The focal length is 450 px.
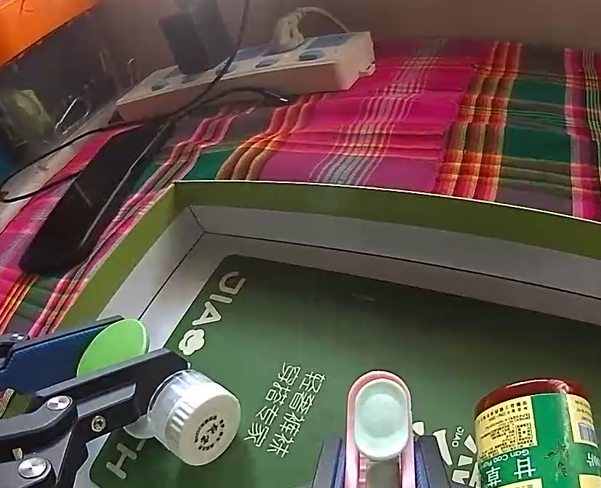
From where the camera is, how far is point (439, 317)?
0.494 ft

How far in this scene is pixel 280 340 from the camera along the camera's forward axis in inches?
6.49

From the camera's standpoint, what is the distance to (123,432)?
0.155 meters

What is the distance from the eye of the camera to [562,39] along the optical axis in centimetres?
31.2

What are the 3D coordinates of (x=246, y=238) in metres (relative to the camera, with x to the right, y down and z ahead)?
(-0.025, -0.003, 0.212)

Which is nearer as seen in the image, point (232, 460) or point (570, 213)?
point (232, 460)

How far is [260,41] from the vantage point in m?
0.451

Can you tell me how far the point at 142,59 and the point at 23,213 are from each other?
271 mm

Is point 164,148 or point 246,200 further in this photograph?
point 164,148

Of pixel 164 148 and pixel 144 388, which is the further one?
pixel 164 148

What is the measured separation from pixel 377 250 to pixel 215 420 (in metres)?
0.087

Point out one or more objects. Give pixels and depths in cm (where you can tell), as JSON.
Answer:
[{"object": "small white bottle", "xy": [192, 420], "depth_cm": 12.3}, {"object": "green knob", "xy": [112, 345], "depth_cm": 14.6}, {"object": "orange tray", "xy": [14, 18]}, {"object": "box floor", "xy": [450, 323], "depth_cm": 14.7}, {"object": "green label", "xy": [538, 452], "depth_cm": 8.0}]

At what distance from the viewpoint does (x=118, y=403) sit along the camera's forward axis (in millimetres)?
115

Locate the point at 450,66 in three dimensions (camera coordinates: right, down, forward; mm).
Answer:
(110, -145, 320)

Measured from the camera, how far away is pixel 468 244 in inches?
5.78

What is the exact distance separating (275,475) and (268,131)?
227mm

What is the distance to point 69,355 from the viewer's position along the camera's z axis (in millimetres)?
148

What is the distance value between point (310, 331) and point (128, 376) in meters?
0.069
